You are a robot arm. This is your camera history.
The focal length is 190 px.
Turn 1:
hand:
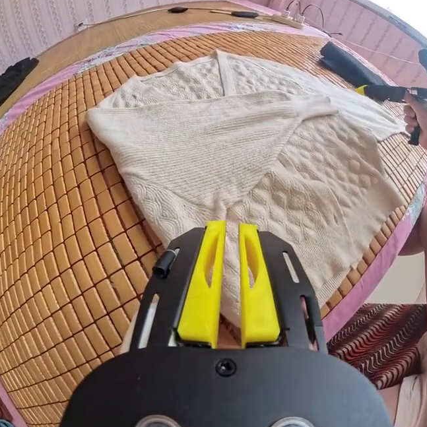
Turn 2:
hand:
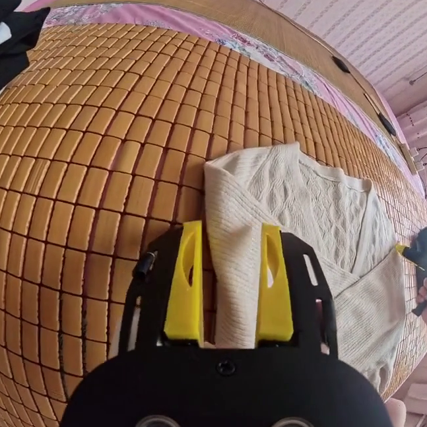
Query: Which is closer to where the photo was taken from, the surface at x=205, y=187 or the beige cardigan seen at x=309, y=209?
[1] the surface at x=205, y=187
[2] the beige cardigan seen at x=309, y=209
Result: [1] the surface at x=205, y=187
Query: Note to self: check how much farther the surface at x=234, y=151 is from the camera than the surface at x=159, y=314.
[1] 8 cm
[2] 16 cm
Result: [2] 16 cm
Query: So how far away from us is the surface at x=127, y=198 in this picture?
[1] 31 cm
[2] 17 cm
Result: [2] 17 cm
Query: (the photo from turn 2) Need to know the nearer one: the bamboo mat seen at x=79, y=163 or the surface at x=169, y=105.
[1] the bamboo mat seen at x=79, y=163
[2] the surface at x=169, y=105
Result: [1] the bamboo mat seen at x=79, y=163
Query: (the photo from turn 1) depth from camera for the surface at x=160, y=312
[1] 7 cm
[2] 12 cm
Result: [1] 7 cm
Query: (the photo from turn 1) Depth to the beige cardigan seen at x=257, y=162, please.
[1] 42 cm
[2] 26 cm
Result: [2] 26 cm
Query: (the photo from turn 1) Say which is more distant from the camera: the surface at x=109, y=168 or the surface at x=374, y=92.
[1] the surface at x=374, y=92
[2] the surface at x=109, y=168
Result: [1] the surface at x=374, y=92
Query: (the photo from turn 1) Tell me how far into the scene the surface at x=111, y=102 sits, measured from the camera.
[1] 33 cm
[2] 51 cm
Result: [1] 33 cm
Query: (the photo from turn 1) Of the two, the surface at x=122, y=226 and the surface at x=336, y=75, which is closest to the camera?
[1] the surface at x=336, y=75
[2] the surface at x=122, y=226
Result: [2] the surface at x=122, y=226
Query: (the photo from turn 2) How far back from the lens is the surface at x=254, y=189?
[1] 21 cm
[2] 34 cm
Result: [1] 21 cm
